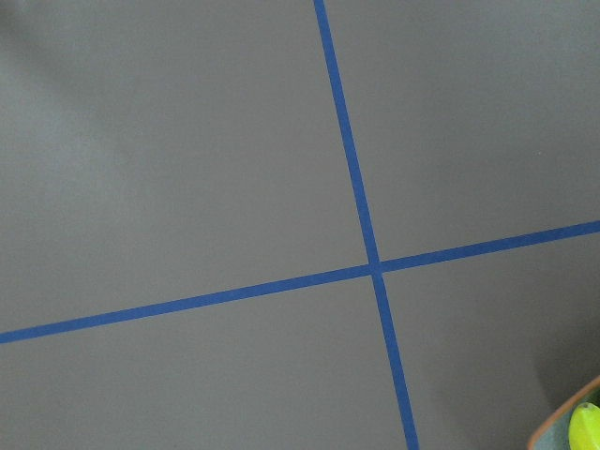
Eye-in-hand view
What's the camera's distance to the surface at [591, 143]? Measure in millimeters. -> 395
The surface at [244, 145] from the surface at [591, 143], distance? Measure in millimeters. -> 320
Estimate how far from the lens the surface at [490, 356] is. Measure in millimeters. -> 380
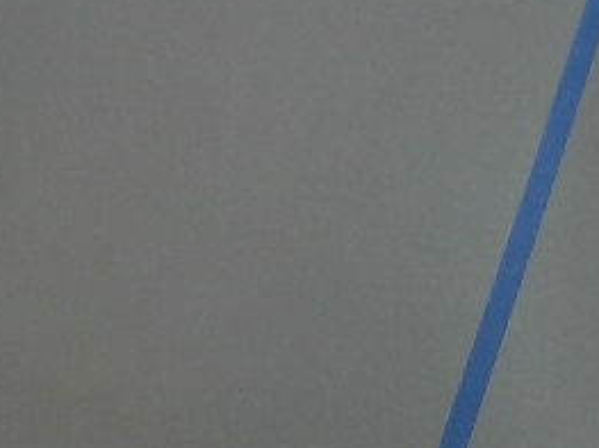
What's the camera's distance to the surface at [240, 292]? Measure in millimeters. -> 377
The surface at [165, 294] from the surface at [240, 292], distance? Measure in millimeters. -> 27
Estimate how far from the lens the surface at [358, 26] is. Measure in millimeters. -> 424
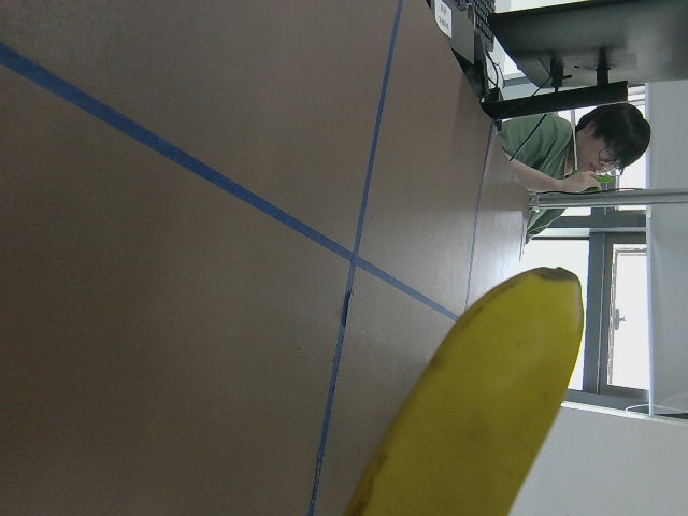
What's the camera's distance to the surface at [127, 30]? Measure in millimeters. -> 310
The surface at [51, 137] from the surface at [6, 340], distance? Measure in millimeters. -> 111
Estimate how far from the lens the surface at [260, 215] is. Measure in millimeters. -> 420
